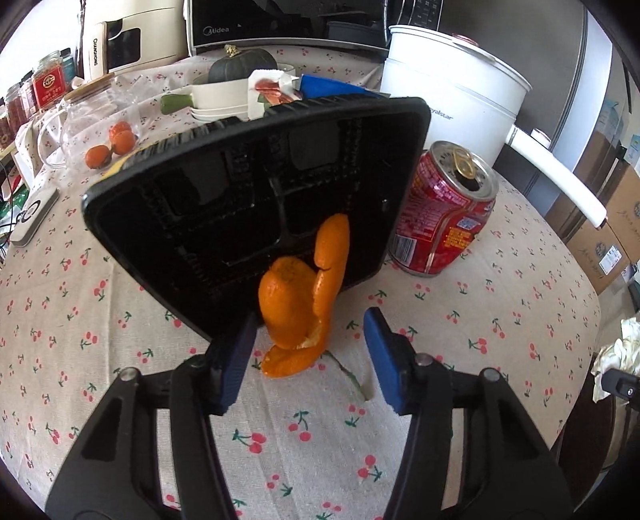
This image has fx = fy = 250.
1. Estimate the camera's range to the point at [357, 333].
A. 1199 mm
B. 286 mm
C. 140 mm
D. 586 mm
C.
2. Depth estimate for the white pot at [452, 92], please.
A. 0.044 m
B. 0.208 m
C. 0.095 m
B.
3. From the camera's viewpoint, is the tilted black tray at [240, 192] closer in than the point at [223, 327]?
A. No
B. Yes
B.
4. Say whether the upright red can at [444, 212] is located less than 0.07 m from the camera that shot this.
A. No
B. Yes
A.
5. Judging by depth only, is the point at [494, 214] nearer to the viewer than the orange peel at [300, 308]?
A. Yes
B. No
B.
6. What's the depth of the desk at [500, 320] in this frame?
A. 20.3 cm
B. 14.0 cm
B.
